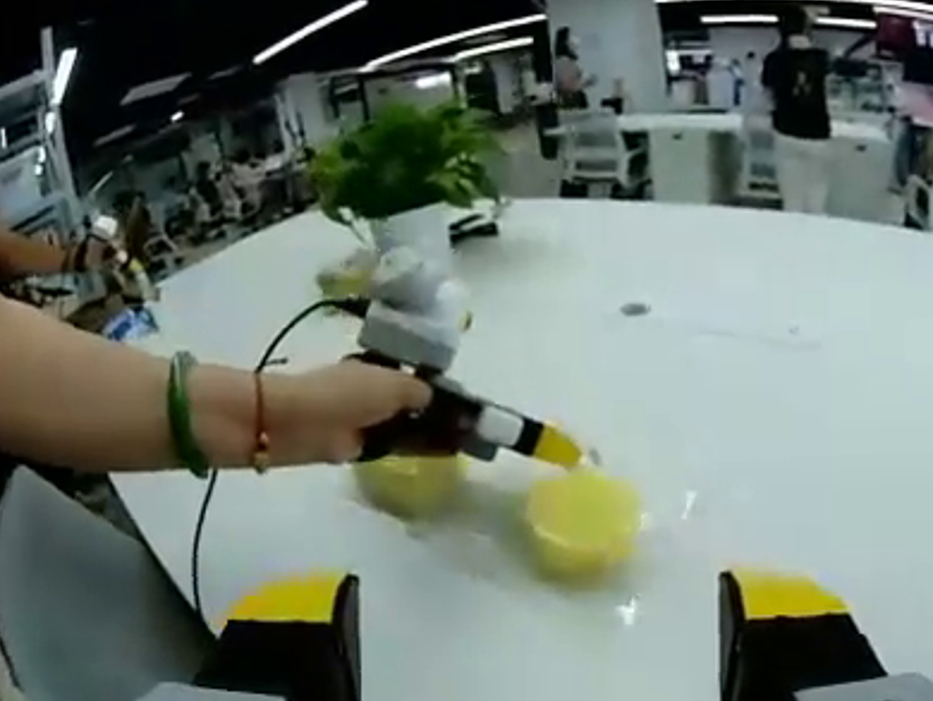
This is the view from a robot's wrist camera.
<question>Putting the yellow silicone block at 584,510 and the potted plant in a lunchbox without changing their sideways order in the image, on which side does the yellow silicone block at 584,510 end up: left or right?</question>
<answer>Right</answer>
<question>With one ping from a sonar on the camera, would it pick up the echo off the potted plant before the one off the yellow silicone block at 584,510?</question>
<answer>No</answer>
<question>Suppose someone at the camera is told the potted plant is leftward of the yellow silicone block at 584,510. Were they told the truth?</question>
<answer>Yes</answer>
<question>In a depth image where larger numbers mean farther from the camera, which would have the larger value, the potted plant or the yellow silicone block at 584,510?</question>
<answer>The potted plant</answer>
